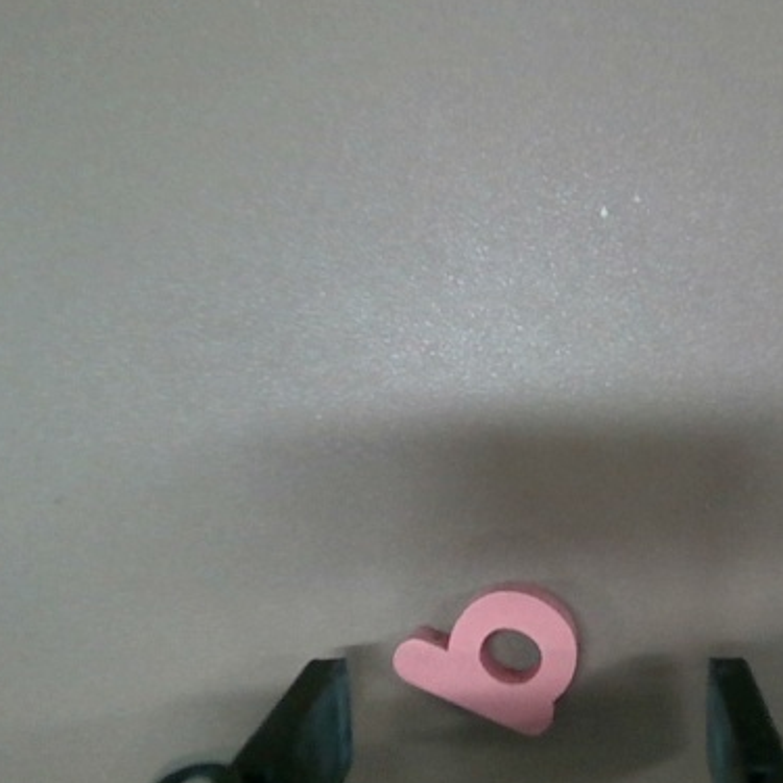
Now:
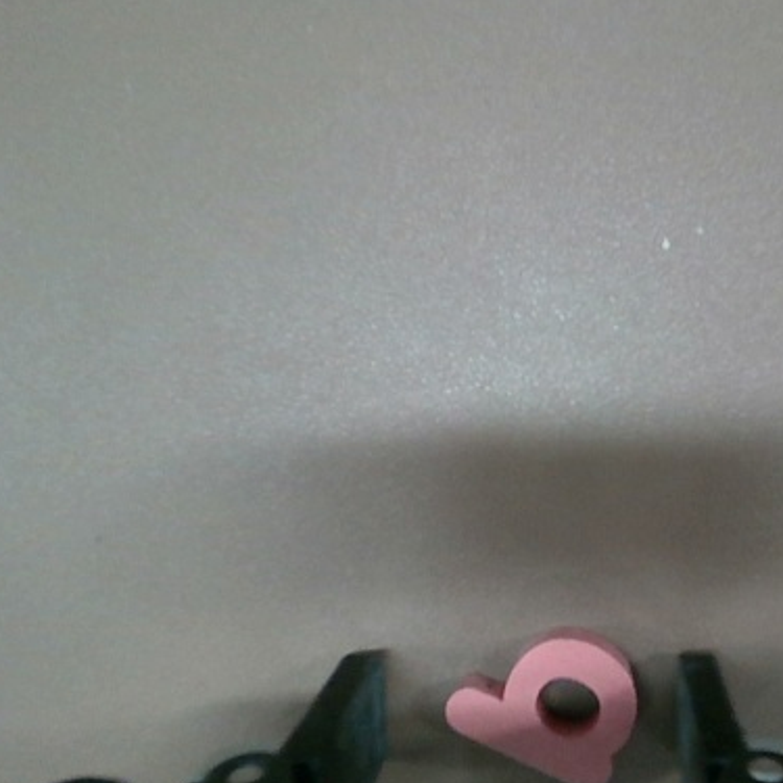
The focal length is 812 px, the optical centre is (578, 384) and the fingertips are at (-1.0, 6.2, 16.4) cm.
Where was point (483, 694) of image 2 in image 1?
[429, 644]
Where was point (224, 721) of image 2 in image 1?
[196, 714]
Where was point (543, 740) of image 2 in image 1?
[487, 687]
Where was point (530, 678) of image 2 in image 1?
[475, 629]
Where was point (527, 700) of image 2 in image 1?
[471, 649]
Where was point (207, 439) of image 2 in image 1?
[184, 430]
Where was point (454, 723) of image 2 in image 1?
[400, 671]
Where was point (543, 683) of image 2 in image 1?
[487, 634]
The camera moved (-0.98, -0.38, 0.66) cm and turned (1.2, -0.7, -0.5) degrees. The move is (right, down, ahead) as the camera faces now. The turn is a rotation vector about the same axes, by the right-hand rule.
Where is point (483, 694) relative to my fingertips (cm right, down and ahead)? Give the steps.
In image 1: (429, 644)
Lens distortion: small
Without the rotation = (429, 644) rotated by (-1.2, 0.7, 0.5) degrees = (436, 661)
Disparity in x = 436 - 483 = -47 px
Pixels from centre = 436 - 578 = -142 px
Depth = (focal length * move right - pixels from centre * move ahead) / disparity = (812 * (-0.98) - (-142) * 0.66) / (-47) = (-795.76 - (-93.72)) / (-47) = -702.04 / (-47) = 14.9 cm
Right of the camera = (x - centre x) * depth / focal length = (483 - 578) * 14.9 / 812 = -1.7 cm
Down from the camera = (y - centre y) * depth / focal length = (694 - 384) * 14.9 / 812 = 5.7 cm
Offset = (right, down, depth) - fingertips = (-1.7, 5.7, 14.9) - (-1.0, 6.2, 16.4) = (-0.7, -0.5, -1.5) cm
Between the fingers? yes
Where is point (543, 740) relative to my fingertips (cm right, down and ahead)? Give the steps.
In image 1: (487, 687)
Lens distortion: small
Without the rotation = (487, 687) rotated by (-1.2, 0.7, 0.5) degrees = (494, 705)
Disparity in x = 494 - 543 = -49 px
Pixels from centre = 494 - 578 = -84 px
Depth = (focal length * move right - pixels from centre * move ahead) / disparity = (812 * (-0.98) - (-84) * 0.66) / (-49) = (-795.76 - (-55.44)) / (-49) = -740.32 / (-49) = 15.1 cm
Right of the camera = (x - centre x) * depth / focal length = (543 - 578) * 15.1 / 812 = -0.7 cm
Down from the camera = (y - centre y) * depth / focal length = (740 - 384) * 15.1 / 812 = 6.6 cm
Offset = (right, down, depth) - fingertips = (-0.7, 6.6, 15.1) - (-1.0, 6.2, 16.4) = (0.3, 0.4, -1.3) cm
Between the fingers? yes
